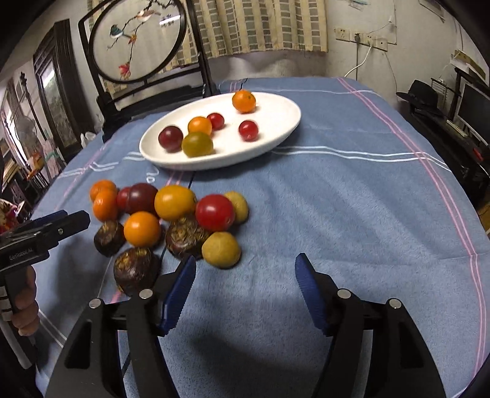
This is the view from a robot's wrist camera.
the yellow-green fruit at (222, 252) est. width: 1.1 inches
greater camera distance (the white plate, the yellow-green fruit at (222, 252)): The white plate
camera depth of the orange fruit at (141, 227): 5.9 inches
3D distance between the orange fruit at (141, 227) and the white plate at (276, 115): 10.6 inches
